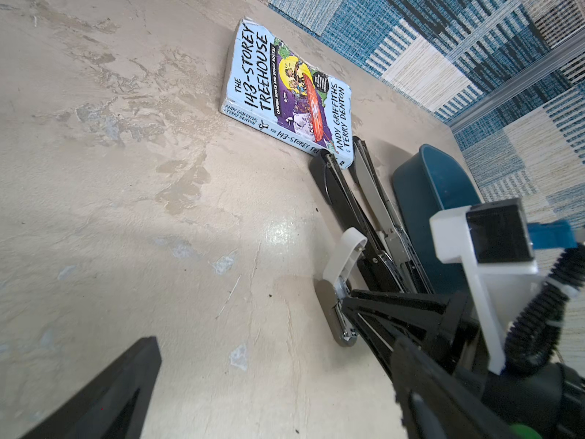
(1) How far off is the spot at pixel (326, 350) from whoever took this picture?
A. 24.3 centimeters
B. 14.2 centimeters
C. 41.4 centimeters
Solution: A
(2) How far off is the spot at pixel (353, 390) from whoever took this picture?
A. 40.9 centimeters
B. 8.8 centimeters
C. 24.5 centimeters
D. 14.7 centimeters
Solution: C
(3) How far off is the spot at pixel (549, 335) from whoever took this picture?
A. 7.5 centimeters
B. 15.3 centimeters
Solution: B
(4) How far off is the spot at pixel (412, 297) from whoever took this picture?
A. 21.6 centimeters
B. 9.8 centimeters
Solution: A
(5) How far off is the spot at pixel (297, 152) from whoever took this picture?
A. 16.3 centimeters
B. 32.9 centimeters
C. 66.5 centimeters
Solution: B
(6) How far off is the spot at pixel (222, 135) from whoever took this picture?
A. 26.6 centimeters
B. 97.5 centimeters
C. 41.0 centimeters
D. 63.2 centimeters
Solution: A
